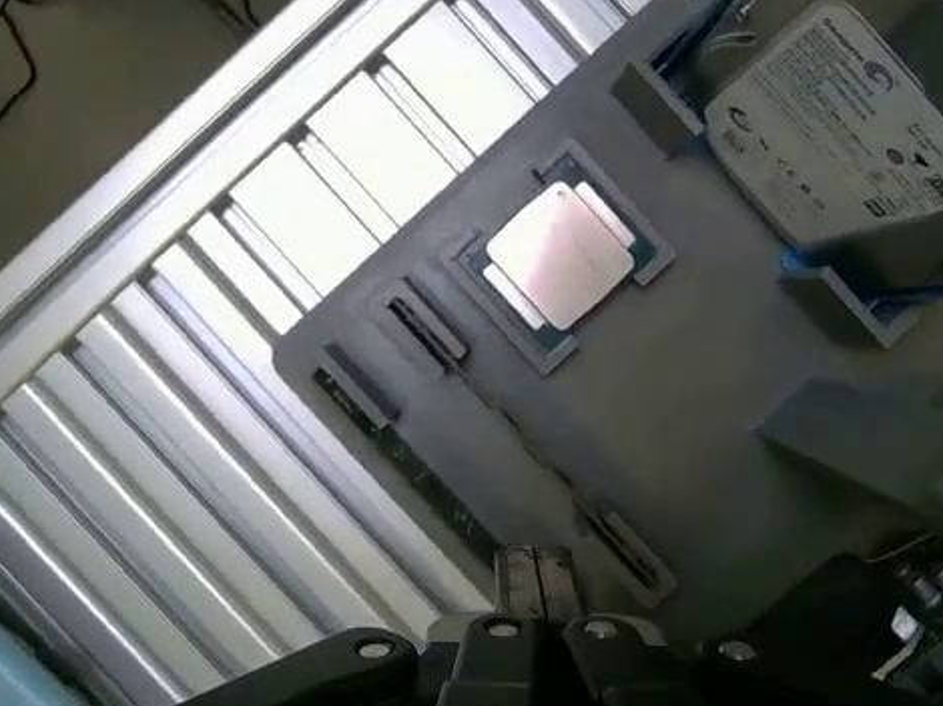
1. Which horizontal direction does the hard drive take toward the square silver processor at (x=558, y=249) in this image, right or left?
left
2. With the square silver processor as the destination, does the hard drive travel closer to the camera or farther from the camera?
farther
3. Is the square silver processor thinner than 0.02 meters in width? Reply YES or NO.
NO
